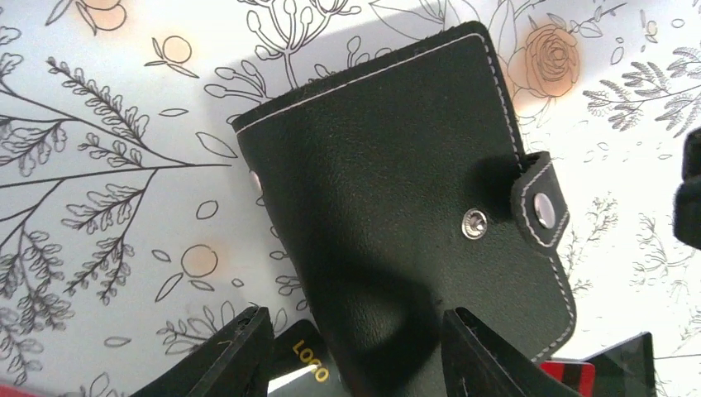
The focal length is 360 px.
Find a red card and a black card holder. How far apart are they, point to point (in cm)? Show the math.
Red card: pixel (575, 374), depth ~ 14.3 cm
Black card holder: pixel (383, 149), depth ~ 9.1 cm
Offset across the image ~ 11.8 cm
Depth offset = 14.3 - 9.1 = 5.2 cm
Total distance = sqrt(offset across the image**2 + depth offset**2) = sqrt(11.8**2 + 5.2**2) = 12.9 cm
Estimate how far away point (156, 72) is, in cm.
9.0
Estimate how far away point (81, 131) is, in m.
0.085
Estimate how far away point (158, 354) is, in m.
0.093
